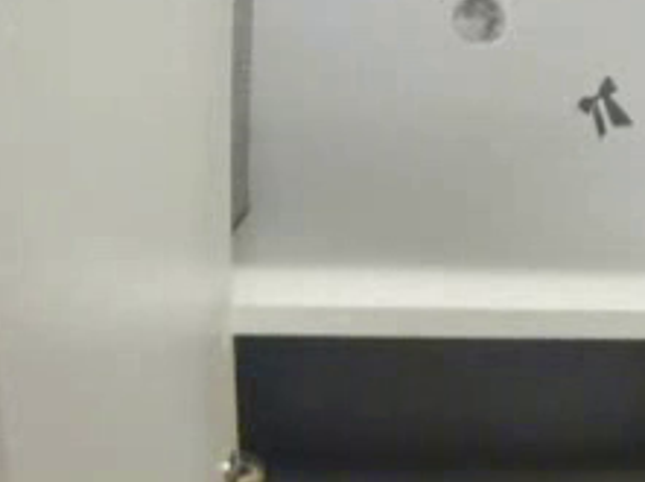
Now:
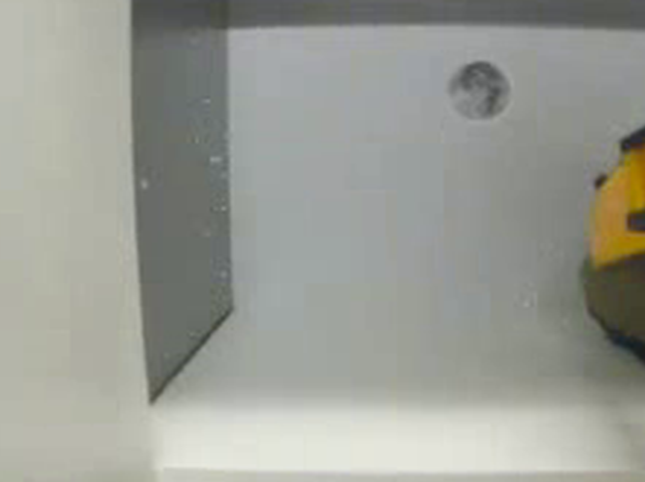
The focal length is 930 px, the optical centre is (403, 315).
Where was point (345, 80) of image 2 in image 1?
[361, 5]
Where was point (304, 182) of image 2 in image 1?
[323, 95]
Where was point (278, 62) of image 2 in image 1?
out of view
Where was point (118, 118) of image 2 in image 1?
[225, 8]
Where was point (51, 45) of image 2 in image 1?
out of view
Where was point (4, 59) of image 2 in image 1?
out of view
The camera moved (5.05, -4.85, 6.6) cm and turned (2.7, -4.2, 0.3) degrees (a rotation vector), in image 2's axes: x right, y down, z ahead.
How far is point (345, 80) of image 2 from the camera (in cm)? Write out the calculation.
Match in image 1: (361, 5)
Lens distortion: too large to triangulate
Depth by eye ~ 53.9 cm
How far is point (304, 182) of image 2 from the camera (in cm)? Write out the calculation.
Match in image 1: (323, 95)
Lens distortion: too large to triangulate
Depth by eye ~ 55.6 cm
